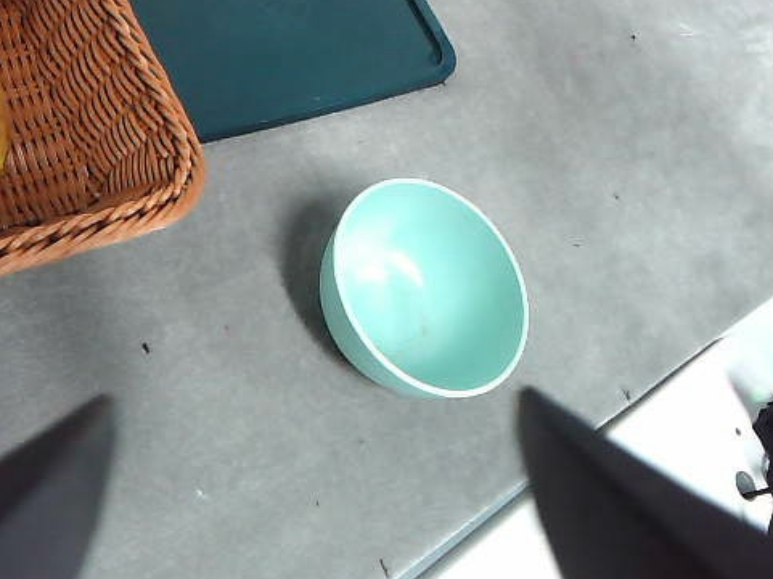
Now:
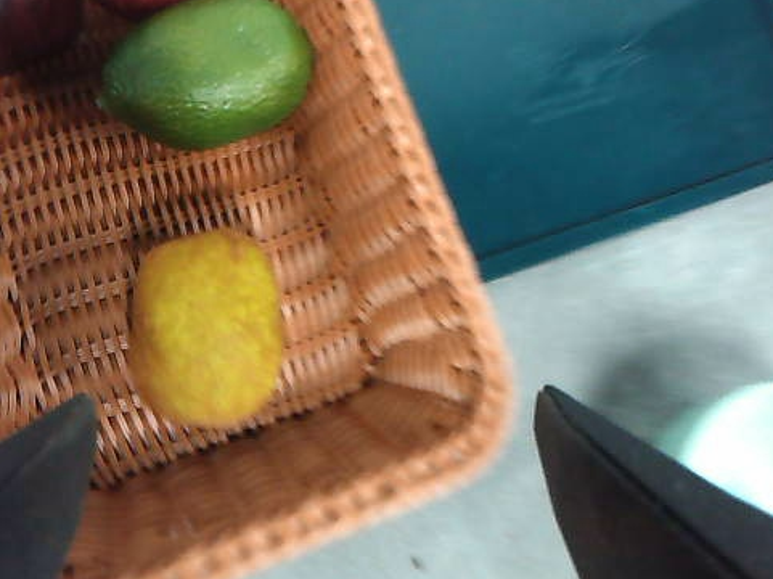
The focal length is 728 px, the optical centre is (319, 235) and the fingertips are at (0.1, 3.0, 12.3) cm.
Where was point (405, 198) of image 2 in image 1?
[113, 32]
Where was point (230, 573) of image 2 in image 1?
out of view
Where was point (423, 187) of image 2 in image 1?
[127, 23]
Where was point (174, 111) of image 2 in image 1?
out of view
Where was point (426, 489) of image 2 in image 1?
[134, 228]
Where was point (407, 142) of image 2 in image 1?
out of view
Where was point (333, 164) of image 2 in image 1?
[54, 28]
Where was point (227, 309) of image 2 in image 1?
out of view
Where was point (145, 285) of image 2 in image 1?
out of view
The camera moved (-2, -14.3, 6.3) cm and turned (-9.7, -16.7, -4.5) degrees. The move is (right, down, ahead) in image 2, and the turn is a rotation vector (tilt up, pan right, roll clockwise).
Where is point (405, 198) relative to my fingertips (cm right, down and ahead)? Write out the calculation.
In image 1: (113, 32)
Lens distortion: small
Without the rotation = (113, 32) rotated by (9.7, 16.7, 4.5) degrees = (346, -107)
Disparity in y = -107 - 198 = -305 px
Pixels from centre = -107 - 235 = -342 px
Depth = (focal length × move down - pixels from centre × move ahead) / disparity = (728 × (-14.3) - (-342) × 6.3) / (-305) = (-10410.4 - (-2154.6)) / (-305) = -8255.8 / (-305) = 27.1 cm
Right of the camera = (x - centre x) × depth / focal length = (405 - 319) × 27.1 / 728 = 3.2 cm
Down from the camera = (y - centre y) × depth / focal length = (198 - 235) × 27.1 / 728 = -1.4 cm
Offset = (right, down, depth) - fingertips = (3.2, -1.4, 27.1) - (0.1, 3.0, 12.3) = (3.1, -4.4, 14.8) cm
Is that point where the fingertips would close? no
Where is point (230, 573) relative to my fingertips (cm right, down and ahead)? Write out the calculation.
In image 1: out of view, so can't triangulate
Depth by eye ≈ 22.5 cm
Right of the camera = (x - centre x) × depth / focal length = (230 - 319) × 22.5 / 728 = -2.8 cm
Down from the camera = (y - centre y) × depth / focal length = (573 - 235) × 22.5 / 728 = 10.4 cm
Offset = (right, down, depth) - fingertips = (-2.8, 10.4, 22.5) - (0.1, 3.0, 12.3) = (-2.9, 7.4, 10.2) cm
Is that point where the fingertips would close? no
